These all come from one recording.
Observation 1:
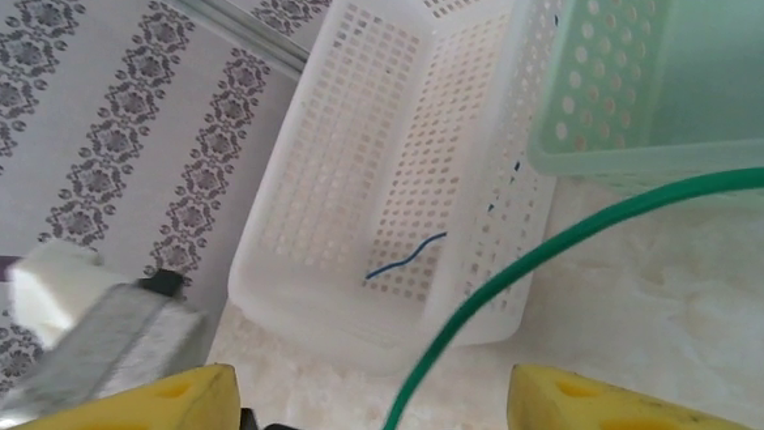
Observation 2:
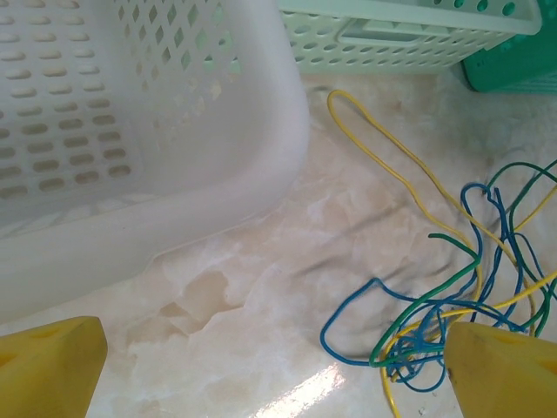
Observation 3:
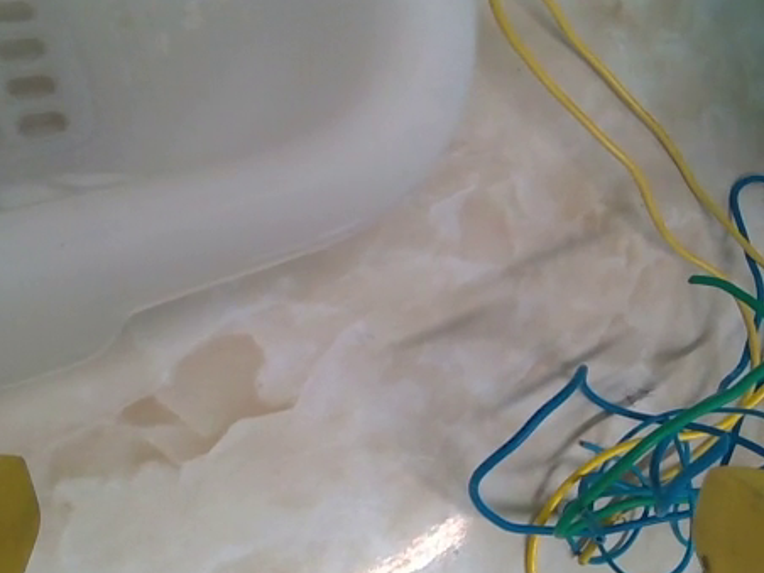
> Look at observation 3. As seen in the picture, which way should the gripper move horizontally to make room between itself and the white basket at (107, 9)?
Right
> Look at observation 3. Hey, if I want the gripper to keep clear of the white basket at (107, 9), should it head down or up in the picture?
Down
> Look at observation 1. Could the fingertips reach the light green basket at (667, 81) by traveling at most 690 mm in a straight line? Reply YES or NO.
YES
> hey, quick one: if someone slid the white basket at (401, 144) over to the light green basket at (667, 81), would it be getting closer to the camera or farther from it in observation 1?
Closer
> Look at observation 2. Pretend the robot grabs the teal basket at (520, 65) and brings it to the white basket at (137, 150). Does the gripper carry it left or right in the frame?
Left
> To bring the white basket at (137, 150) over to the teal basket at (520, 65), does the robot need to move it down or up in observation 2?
Up
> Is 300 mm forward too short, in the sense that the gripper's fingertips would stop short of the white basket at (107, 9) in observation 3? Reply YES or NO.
NO
